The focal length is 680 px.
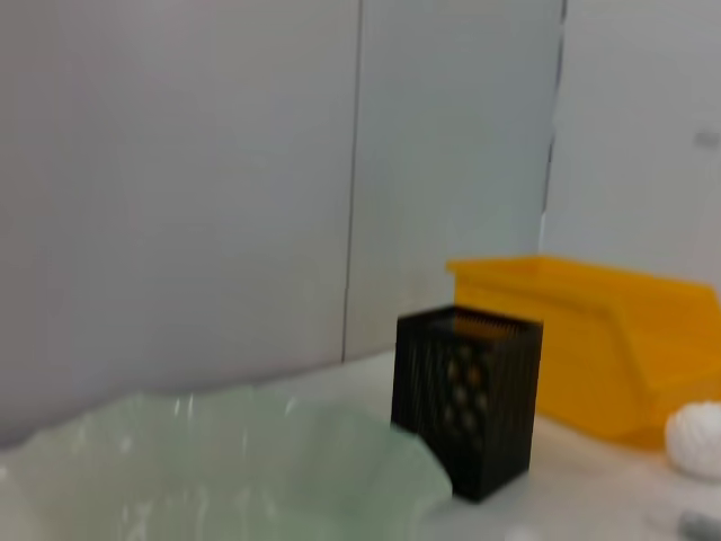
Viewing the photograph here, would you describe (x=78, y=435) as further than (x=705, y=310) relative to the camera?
No

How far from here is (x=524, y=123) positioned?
0.909 m

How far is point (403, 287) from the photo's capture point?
0.768 m

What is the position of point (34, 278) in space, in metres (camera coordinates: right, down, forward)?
(-0.216, 0.004, 0.470)

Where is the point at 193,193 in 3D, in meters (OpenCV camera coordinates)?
(-0.127, -0.064, 0.546)

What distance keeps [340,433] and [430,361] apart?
0.073m

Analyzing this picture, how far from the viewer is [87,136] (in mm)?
479

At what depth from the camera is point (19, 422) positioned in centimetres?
48.1

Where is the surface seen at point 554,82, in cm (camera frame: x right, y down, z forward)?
(27.7, -26.3, 95.1)

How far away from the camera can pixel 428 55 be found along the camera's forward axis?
734 mm

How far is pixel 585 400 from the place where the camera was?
544 millimetres

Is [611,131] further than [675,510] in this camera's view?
Yes

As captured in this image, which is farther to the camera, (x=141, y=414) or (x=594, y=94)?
(x=594, y=94)

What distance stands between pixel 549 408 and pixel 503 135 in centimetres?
41.6

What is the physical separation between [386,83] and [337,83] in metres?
0.072

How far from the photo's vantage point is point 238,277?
0.592 m

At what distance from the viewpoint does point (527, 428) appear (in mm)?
466

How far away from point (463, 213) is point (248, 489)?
1.616ft

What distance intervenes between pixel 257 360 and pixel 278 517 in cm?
22.3

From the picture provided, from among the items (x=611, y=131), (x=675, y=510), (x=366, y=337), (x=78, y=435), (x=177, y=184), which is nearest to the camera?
(x=78, y=435)

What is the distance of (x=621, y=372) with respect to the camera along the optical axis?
1.678ft

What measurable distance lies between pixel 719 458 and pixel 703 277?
1.417 ft

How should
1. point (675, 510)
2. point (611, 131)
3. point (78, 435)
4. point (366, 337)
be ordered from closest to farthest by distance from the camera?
point (78, 435)
point (675, 510)
point (366, 337)
point (611, 131)
